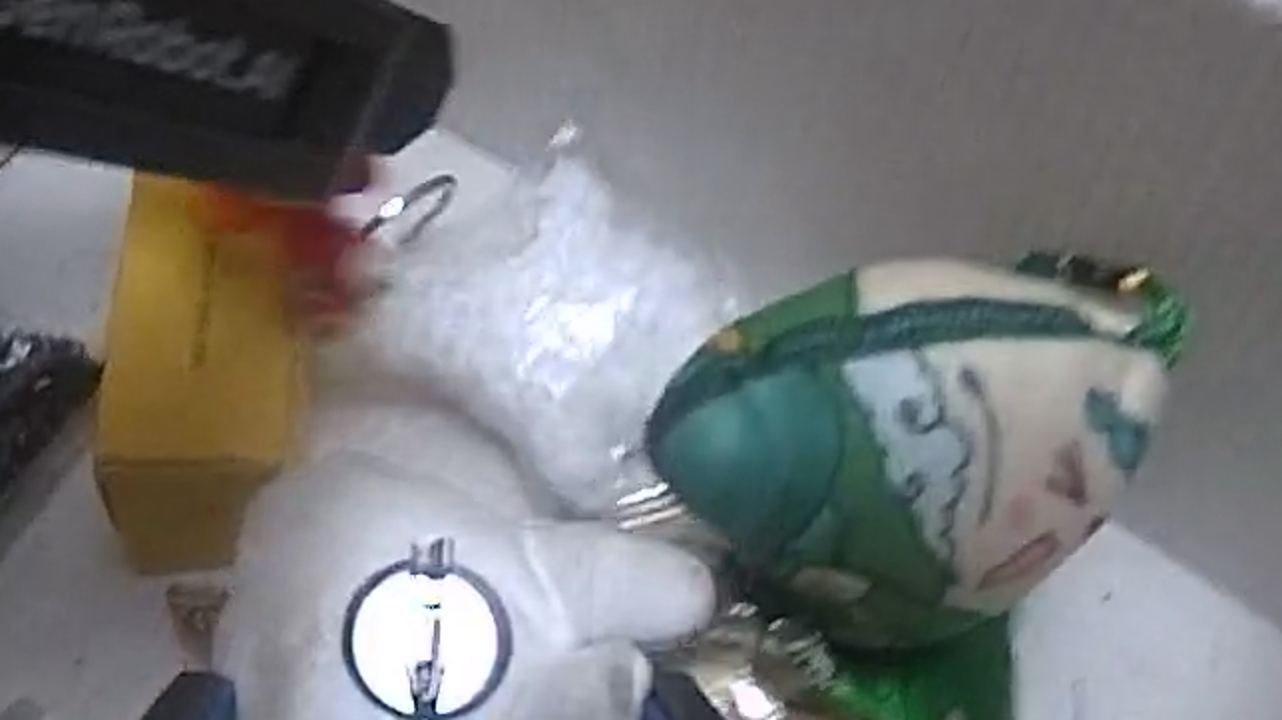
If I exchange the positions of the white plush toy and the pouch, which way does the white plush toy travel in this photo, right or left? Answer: Right
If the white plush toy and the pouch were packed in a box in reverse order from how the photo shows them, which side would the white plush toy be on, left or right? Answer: Right
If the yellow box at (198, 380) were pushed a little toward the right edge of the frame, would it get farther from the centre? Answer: No
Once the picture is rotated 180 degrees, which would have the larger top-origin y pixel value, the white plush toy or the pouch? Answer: The pouch
